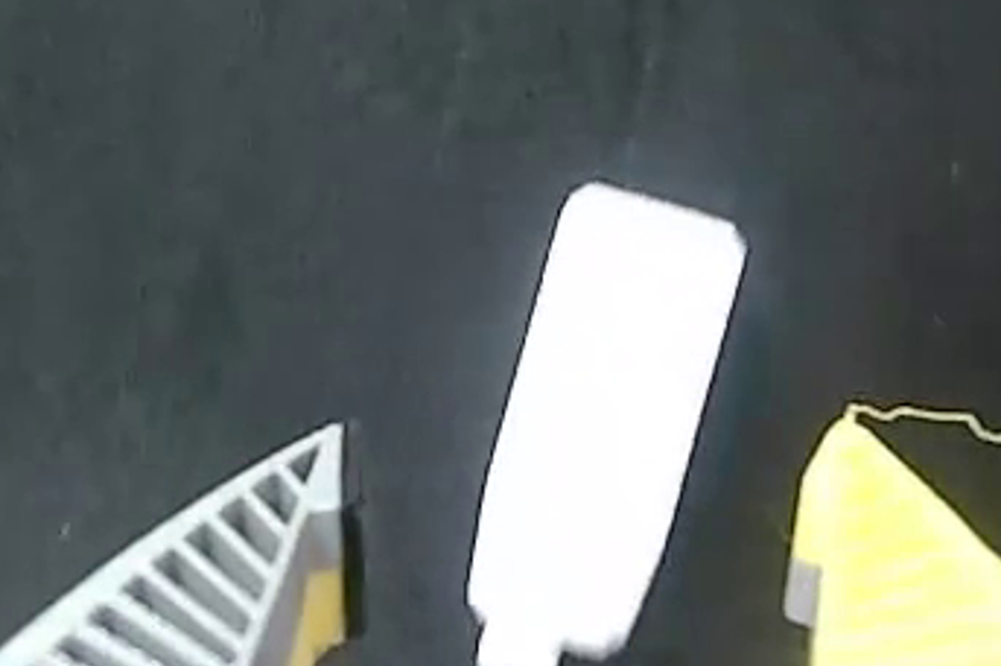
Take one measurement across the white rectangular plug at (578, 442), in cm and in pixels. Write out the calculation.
Actual size ≈ 2.1 cm
Endpoints: (503, 421), (685, 472)
Size in the image = sqrt((685 - 503)^2 + (472 - 421)^2) = 189 px
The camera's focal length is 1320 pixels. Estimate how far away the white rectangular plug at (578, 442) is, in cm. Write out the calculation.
Depth = focal length * actual size / size in the image = 1320 * 2.1 / 189 = 14.7 cm
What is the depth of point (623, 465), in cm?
15.0
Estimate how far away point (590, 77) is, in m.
0.18
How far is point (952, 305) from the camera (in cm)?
17.3
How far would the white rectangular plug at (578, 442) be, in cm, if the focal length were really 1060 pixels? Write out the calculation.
Depth = focal length * actual size / size in the image = 1060 * 2.1 / 189 = 11.8 cm
